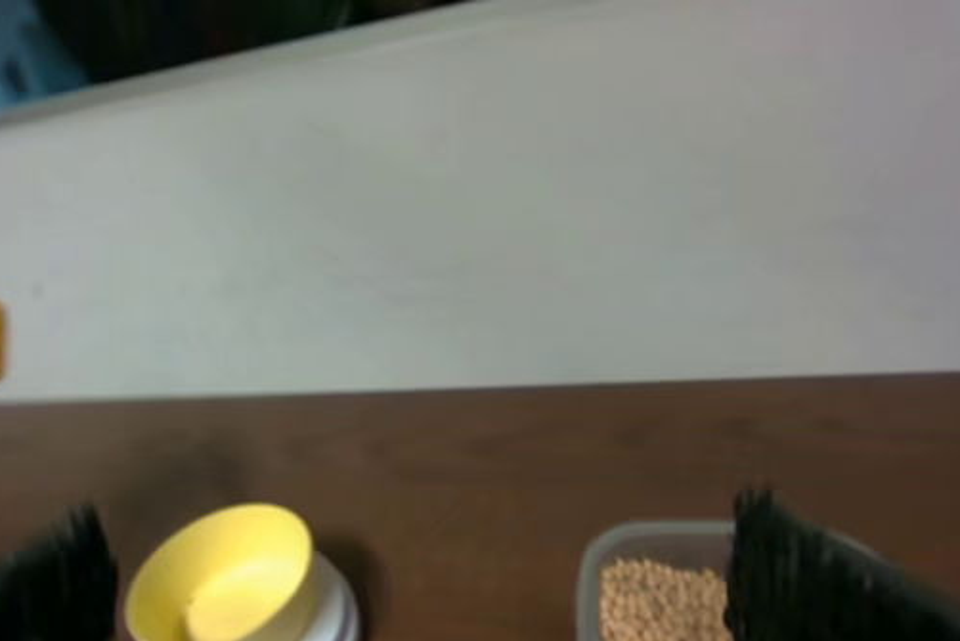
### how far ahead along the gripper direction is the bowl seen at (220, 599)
23.5 centimetres along the approach axis.

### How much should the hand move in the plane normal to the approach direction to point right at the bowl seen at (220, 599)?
Roughly 12.9 centimetres to the left and 26.2 centimetres down.

